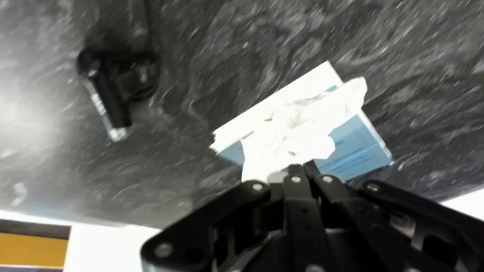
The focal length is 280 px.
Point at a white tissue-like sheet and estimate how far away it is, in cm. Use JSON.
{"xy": [288, 141], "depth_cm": 15.2}
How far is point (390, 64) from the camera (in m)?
0.288
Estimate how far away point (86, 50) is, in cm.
21.5
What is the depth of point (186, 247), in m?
0.086
